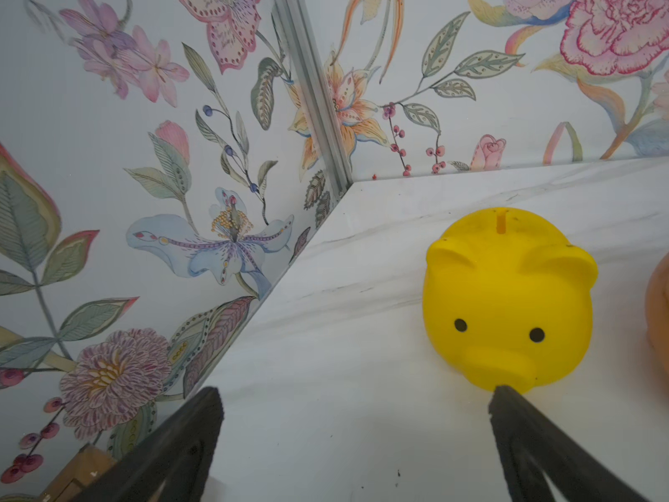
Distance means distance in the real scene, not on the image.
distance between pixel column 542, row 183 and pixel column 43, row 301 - 535 mm
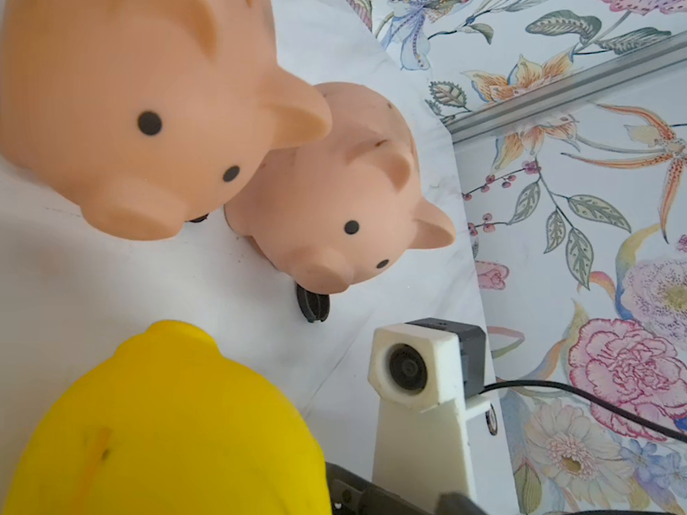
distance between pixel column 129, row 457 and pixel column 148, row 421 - 9 mm
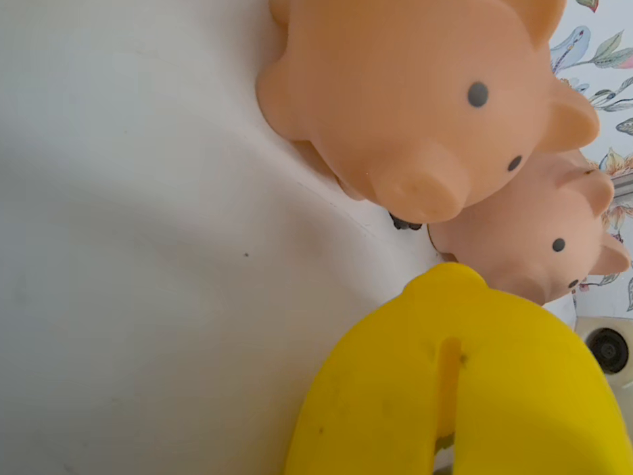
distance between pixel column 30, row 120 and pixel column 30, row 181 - 13 mm
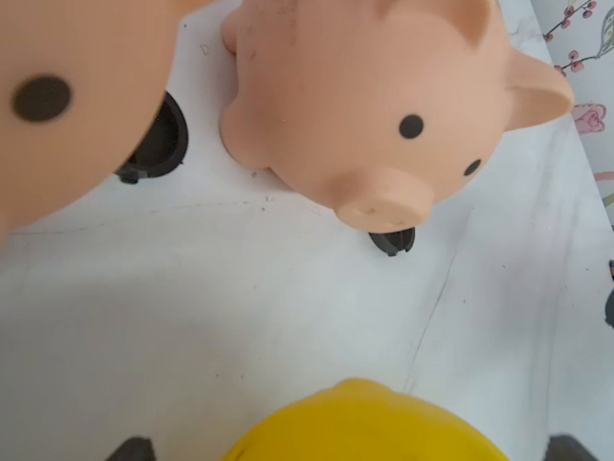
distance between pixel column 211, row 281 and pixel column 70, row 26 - 113 mm
